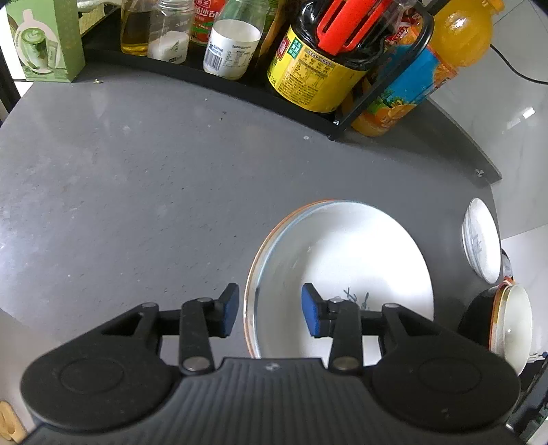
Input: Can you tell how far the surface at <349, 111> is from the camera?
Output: 26.2 cm
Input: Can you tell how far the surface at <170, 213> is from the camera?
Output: 21.3 cm
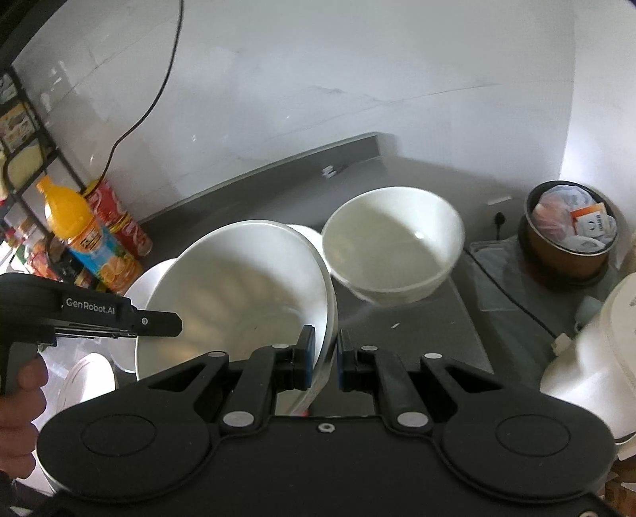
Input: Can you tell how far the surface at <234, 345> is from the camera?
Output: 20.7 cm
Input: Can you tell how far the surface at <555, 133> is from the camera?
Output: 54.6 cm
